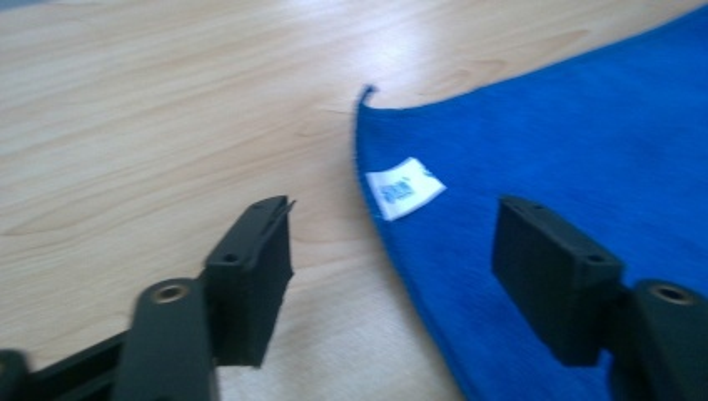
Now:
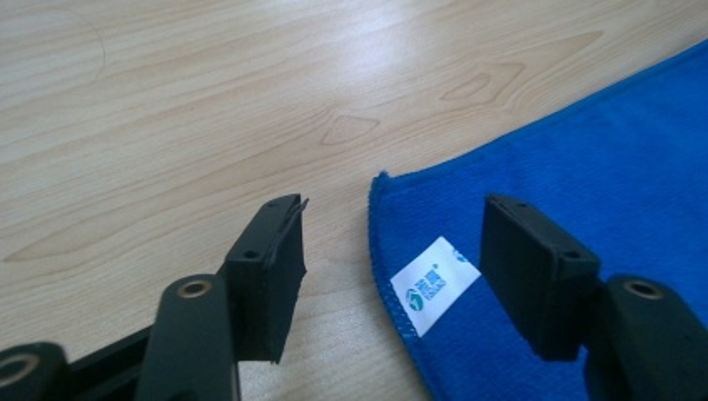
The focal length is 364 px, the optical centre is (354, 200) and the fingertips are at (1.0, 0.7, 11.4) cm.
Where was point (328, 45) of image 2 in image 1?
[315, 47]
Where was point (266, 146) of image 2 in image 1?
[247, 137]
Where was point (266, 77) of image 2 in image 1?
[254, 76]
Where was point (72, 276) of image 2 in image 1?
[60, 249]
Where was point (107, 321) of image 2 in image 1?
[88, 289]
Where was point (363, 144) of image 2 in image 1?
[337, 135]
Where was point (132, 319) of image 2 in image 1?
[109, 289]
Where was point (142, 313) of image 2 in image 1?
[118, 283]
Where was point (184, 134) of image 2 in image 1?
[174, 126]
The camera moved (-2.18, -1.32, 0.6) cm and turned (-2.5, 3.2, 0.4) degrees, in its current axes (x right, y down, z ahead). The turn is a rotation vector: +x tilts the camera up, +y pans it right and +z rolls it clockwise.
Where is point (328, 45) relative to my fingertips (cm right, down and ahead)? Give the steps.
Same point in image 1: (315, 47)
Lens distortion: small
Corrected for the turn = (315, 47) rotated by (2.5, -3.2, -0.4) degrees = (292, 27)
Parallax in x = 292 - 328 = -36 px
Pixels from centre = 292 - 354 = -62 px
Depth = (focal length * move right - pixels from centre * move ahead) / parallax = (364 * (-2.18) - (-62) * 0.6) / (-36) = (-793.52 - (-37.2)) / (-36) = -756.32 / (-36) = 21.0 cm
Right of the camera = (x - centre x) * depth / focal length = (328 - 354) * 21.0 / 364 = -1.5 cm
Down from the camera = (y - centre y) * depth / focal length = (45 - 200) * 21.0 / 364 = -8.9 cm
From the fingertips = (right, down, depth) - fingertips = (-1.5, -8.9, 21.0) - (1.0, 0.7, 11.4) = (-2.5, -9.6, 9.6) cm
Would closing now pinch that exact spot? no
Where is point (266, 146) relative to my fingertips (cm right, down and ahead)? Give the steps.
Same point in image 1: (247, 137)
Lens distortion: small
Corrected for the turn = (247, 137) rotated by (2.5, -3.2, -0.4) degrees = (223, 120)
Parallax in x = 223 - 266 = -43 px
Pixels from centre = 223 - 354 = -131 px
Depth = (focal length * move right - pixels from centre * move ahead) / parallax = (364 * (-2.18) - (-131) * 0.6) / (-43) = (-793.52 - (-78.6)) / (-43) = -714.92 / (-43) = 16.6 cm
Right of the camera = (x - centre x) * depth / focal length = (266 - 354) * 16.6 / 364 = -4.0 cm
Down from the camera = (y - centre y) * depth / focal length = (146 - 200) * 16.6 / 364 = -2.5 cm
From the fingertips = (right, down, depth) - fingertips = (-4.0, -2.5, 16.6) - (1.0, 0.7, 11.4) = (-5.0, -3.2, 5.2) cm
Would closing now pinch that exact spot? no
